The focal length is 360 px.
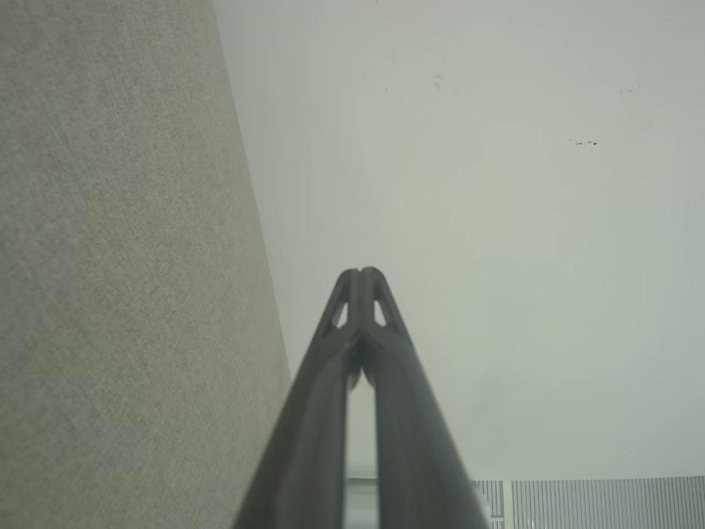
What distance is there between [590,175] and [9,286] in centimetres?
62.2

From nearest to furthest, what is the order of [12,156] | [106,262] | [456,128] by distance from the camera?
[12,156]
[106,262]
[456,128]

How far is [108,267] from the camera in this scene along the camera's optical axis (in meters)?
0.19

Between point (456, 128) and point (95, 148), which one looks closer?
point (95, 148)

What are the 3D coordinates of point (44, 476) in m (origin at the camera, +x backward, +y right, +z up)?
(-0.160, -0.135, -0.093)

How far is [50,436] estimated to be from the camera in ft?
0.54

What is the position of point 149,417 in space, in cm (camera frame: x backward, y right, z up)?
(-22.6, -12.3, -9.3)

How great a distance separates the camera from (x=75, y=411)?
17.4 centimetres

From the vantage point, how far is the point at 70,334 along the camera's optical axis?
17.1 cm

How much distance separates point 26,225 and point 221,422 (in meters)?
0.23

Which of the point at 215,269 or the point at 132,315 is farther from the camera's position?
the point at 215,269

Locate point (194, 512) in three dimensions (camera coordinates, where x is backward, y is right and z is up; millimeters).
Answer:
(-277, -119, -187)

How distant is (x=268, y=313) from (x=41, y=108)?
12.32 inches

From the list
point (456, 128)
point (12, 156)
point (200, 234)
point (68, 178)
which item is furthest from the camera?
point (456, 128)

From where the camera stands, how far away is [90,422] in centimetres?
18.3

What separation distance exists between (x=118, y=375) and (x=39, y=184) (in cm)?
10.5

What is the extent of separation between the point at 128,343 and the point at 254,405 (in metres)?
0.21

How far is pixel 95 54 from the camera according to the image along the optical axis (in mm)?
175

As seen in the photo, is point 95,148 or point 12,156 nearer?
point 12,156

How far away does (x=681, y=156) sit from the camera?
0.47 m

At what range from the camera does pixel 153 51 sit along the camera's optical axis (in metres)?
0.22

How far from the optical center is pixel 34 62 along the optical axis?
146mm

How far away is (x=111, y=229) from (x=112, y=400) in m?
0.09
